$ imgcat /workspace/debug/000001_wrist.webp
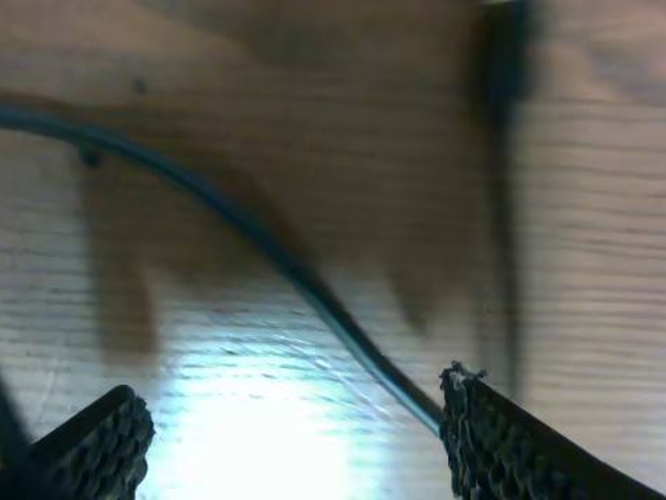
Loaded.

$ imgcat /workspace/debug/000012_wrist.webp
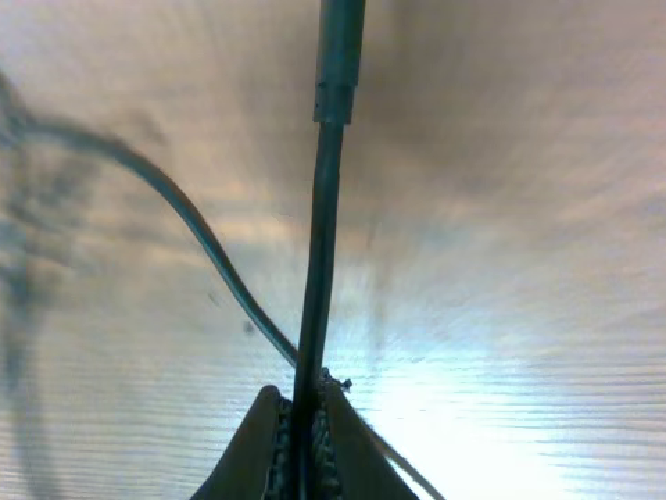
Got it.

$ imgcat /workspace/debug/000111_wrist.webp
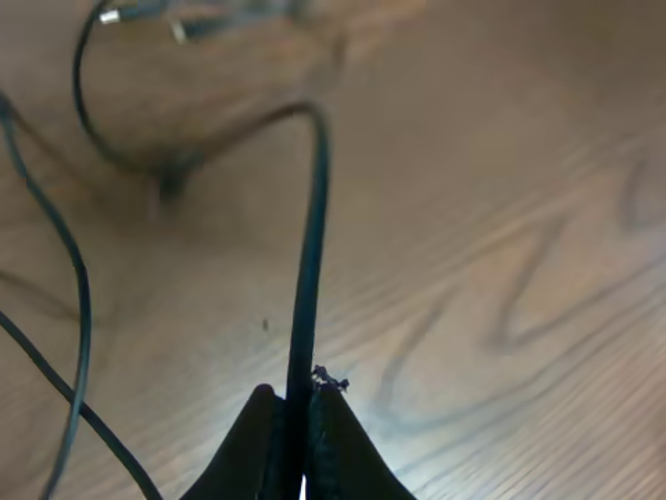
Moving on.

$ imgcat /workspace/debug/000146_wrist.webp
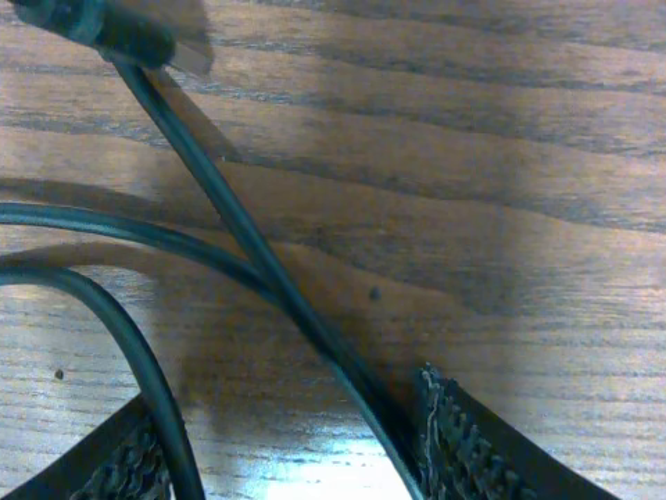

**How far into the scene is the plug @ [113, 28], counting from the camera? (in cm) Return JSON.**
{"answer_cm": 7.6}

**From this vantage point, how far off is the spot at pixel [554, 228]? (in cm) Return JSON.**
{"answer_cm": 9.7}

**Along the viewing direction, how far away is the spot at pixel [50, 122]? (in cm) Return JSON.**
{"answer_cm": 9.3}

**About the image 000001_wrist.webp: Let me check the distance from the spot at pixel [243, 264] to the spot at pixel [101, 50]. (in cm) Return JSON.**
{"answer_cm": 5.4}

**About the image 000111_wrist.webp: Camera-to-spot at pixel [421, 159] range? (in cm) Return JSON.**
{"answer_cm": 32.7}

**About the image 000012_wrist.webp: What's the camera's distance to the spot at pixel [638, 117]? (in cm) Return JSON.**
{"answer_cm": 17.2}

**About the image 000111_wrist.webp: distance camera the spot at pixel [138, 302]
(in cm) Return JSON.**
{"answer_cm": 27.1}

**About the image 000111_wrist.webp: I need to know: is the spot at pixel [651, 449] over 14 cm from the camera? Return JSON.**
{"answer": true}

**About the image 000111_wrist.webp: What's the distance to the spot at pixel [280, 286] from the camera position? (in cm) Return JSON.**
{"answer_cm": 29.1}

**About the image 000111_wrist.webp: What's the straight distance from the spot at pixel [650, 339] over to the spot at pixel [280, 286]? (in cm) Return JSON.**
{"answer_cm": 26.9}

